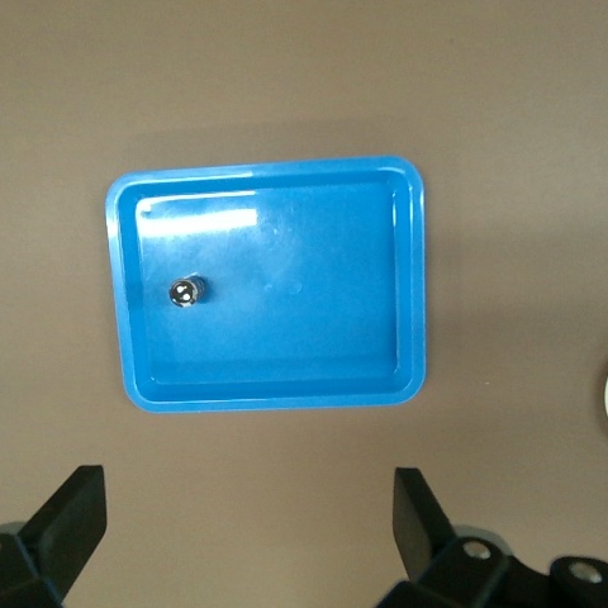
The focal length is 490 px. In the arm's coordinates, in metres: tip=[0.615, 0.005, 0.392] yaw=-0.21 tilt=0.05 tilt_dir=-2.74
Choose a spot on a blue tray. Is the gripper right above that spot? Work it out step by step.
Blue tray: at (297, 253)
Going straight down, the gripper lands at: (286, 322)
Offset right in the picture ~ 0.013 m
Offset up in the picture ~ 0.077 m
Picture right, in the arm's axes = (cos(yaw), sin(yaw)) = (cos(-0.21), sin(-0.21)) = (0.978, -0.208)
Picture up, in the arm's axes = (-sin(yaw), cos(yaw)) = (0.208, 0.978)
Move = offset right * picture right + offset up * picture up = 0.013 * (0.978, -0.208) + 0.077 * (0.208, 0.978) = (0.029, 0.073) m
New position = tip + move = (0.615, 0.005) + (0.029, 0.073) = (0.644, 0.078) m
Distance to move = sqrt(0.029**2 + 0.073**2) = 0.079 m
Lined up (within 0.02 m)? 0.079 >= 0.02, so no
